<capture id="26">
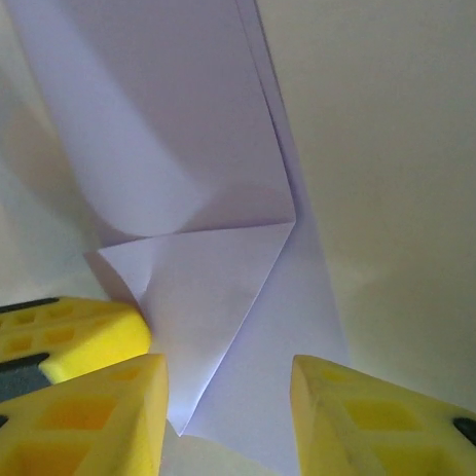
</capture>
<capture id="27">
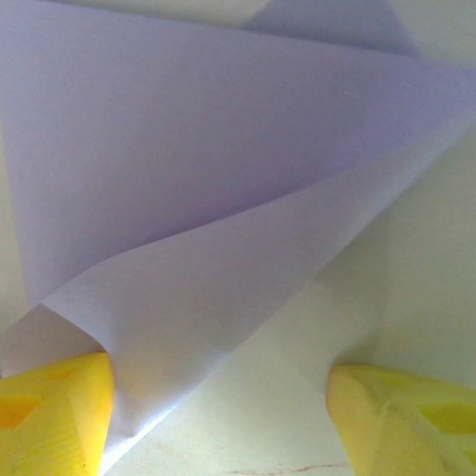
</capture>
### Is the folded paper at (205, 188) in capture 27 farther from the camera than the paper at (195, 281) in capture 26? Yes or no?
no

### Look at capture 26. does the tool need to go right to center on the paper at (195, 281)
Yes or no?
no

